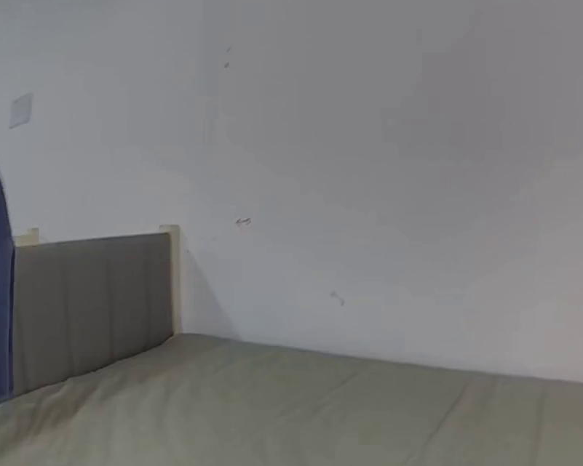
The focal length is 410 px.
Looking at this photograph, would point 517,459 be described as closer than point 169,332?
Yes

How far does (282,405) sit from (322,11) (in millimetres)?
1167

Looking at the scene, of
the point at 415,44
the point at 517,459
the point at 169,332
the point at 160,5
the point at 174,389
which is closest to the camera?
the point at 517,459

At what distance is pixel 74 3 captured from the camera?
1720mm

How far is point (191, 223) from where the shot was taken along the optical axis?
1.443 metres

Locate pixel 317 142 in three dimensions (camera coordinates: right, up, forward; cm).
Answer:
(7.8, 27.8, 125.5)

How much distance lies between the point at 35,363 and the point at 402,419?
2.895 ft

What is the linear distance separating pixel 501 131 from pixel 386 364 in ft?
2.430

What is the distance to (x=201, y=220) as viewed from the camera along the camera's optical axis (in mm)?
1427

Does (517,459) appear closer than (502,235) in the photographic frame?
Yes

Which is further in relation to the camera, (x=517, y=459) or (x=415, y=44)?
(x=415, y=44)

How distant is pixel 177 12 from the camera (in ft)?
4.782

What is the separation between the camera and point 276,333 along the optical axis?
1324 millimetres

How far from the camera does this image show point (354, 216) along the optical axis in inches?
47.87

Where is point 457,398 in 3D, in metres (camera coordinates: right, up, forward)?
(0.395, -0.382, 0.870)

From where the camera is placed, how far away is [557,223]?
0.988 metres

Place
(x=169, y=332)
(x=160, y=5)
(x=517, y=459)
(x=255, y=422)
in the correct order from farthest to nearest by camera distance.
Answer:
1. (x=160, y=5)
2. (x=169, y=332)
3. (x=255, y=422)
4. (x=517, y=459)

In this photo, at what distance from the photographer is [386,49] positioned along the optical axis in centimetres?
115.9

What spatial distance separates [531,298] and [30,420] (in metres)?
1.284

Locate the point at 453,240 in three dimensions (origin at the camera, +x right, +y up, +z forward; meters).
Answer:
(0.452, -0.011, 1.105)

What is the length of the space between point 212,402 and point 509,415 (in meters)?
0.669

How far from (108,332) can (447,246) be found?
1003 millimetres

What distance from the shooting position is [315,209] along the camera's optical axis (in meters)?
1.262
